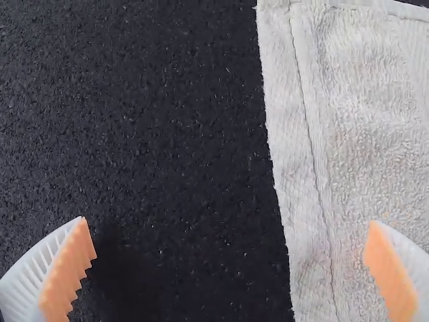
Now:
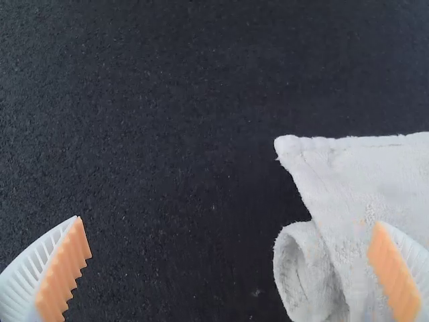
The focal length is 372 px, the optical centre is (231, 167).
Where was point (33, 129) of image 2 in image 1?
out of view
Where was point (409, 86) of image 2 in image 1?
out of view
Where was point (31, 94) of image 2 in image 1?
out of view
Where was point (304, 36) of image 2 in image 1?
out of view
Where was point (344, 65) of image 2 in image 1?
out of view
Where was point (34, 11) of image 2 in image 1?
out of view
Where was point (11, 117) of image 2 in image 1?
out of view
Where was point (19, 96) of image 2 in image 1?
out of view
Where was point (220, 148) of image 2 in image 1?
out of view
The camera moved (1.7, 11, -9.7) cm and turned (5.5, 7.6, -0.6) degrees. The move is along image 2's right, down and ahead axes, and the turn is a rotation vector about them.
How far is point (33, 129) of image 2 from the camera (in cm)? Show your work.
Match in image 1: out of view, so can't triangulate
Depth ~ 17.3 cm
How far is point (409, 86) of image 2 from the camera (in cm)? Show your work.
Match in image 1: out of view, so can't triangulate
Depth ~ 23.6 cm
